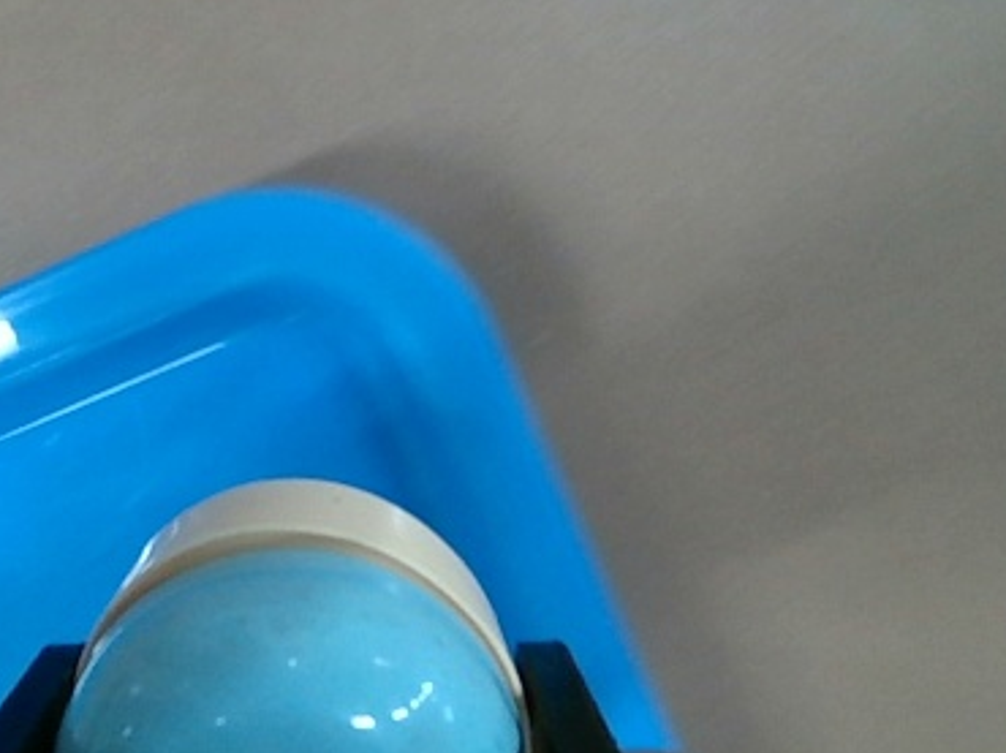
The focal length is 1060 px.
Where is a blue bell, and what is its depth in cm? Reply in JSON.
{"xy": [286, 705], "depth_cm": 11.6}
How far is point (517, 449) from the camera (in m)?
0.164
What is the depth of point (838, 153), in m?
0.186
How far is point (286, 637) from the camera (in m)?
0.121
